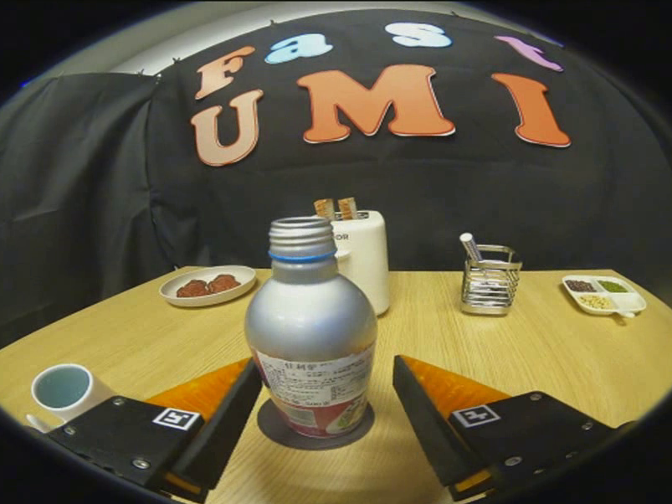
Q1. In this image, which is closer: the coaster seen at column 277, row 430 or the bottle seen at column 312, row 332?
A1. the bottle

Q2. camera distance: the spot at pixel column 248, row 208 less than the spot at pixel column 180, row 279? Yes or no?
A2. no

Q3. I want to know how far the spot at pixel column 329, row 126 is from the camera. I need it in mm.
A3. 636 mm

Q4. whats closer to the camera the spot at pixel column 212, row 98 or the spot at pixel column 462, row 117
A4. the spot at pixel column 462, row 117

